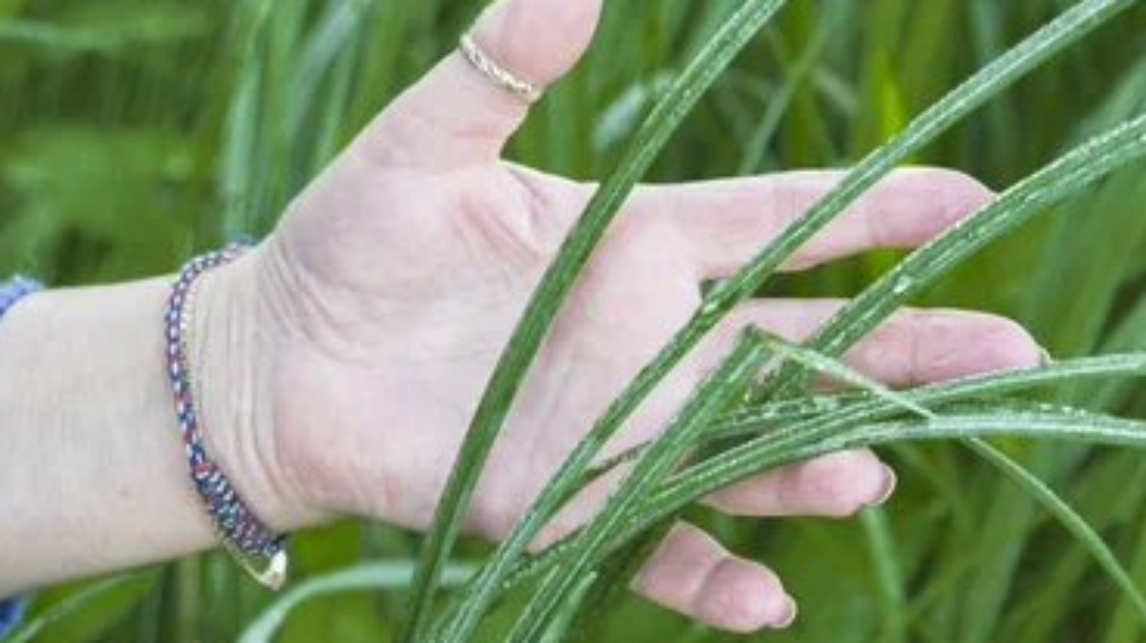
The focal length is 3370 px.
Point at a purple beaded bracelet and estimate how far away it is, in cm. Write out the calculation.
Location: (203, 467)
Opposite edges: (184, 265), (259, 582)
Size in pixels = sqrt((259 - 184)^2 + (582 - 265)^2) = 326 px
Real size: about 6.9 cm
Distance = focal length * real size / size in pixels = 3370 * 6.9 / 326 = 71.3 cm
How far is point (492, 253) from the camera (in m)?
0.67
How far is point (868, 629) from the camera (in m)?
0.79
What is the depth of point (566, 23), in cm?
63.3
